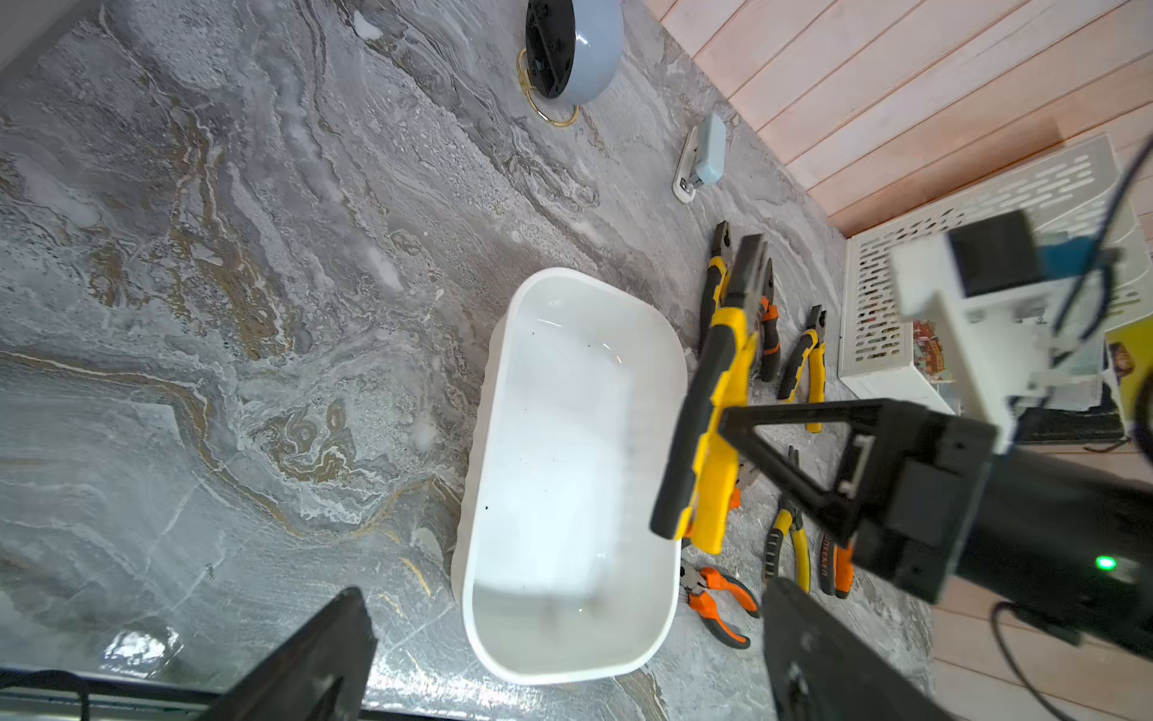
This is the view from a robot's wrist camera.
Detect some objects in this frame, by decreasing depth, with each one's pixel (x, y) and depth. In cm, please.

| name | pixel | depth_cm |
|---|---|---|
| light blue stapler | [701, 164] | 42.8 |
| orange black pliers | [698, 584] | 36.5 |
| white plastic tray | [559, 573] | 31.0 |

